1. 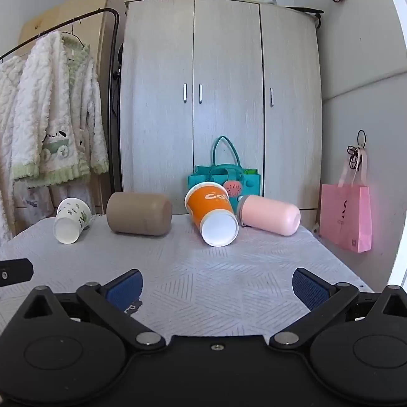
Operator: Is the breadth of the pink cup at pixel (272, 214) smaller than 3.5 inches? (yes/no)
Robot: Yes
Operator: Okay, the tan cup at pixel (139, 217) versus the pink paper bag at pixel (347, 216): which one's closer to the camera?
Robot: tan cup
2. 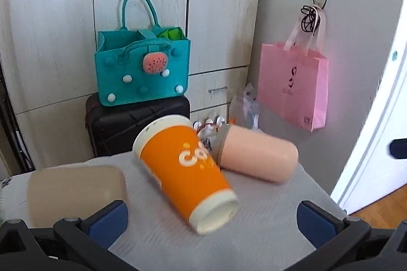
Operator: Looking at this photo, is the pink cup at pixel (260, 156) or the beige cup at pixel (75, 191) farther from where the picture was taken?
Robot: pink cup
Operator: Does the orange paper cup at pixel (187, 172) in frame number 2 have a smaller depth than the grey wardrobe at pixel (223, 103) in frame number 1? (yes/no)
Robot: Yes
